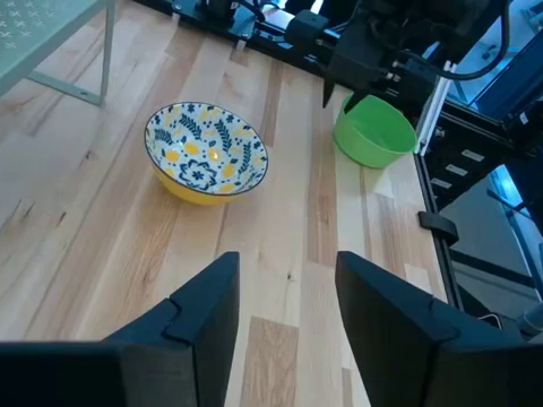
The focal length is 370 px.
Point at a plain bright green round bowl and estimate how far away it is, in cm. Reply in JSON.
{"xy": [386, 135], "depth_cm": 54.8}
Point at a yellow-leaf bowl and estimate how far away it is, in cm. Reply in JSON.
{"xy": [205, 147], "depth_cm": 40.2}
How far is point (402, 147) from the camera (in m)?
0.52
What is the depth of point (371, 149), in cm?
48.4
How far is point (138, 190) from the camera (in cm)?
36.0
